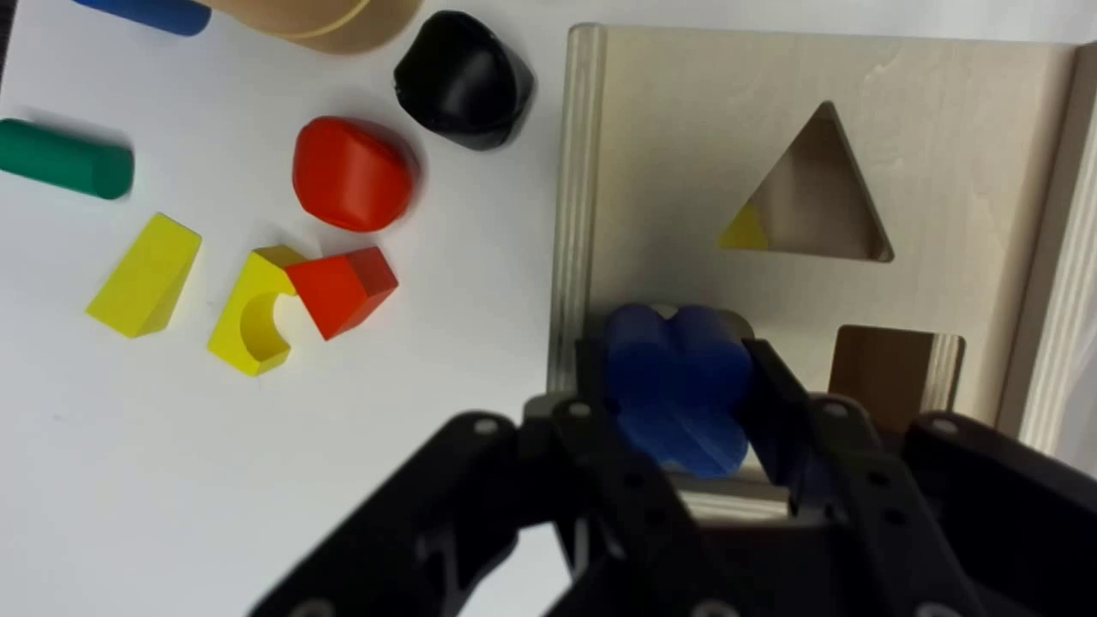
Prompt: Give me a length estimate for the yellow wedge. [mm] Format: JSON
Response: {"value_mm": 65}

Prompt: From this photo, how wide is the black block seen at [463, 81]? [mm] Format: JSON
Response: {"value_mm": 56}

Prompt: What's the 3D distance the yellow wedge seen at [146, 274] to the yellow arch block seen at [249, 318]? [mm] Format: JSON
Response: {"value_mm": 68}

